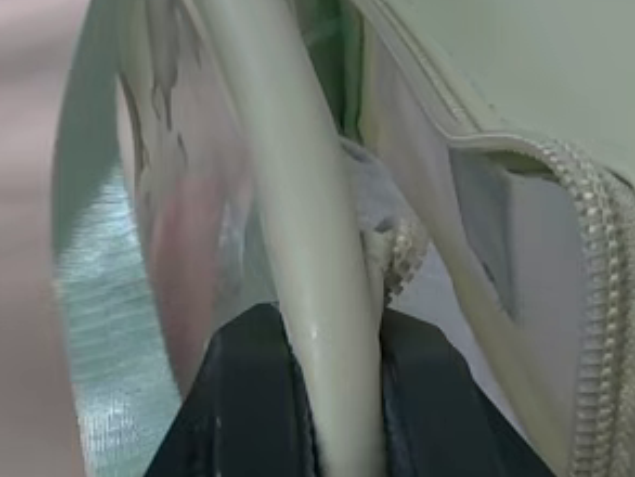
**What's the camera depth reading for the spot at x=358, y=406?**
7.0 cm

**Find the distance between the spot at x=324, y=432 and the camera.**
6.9 cm

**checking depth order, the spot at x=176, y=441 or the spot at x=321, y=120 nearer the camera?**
the spot at x=176, y=441

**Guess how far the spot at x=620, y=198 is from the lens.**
8.5 cm

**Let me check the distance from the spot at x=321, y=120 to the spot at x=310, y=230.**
1.5 cm

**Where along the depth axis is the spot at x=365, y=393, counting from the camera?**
7.1 cm

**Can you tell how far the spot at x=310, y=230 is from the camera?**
8.1 cm

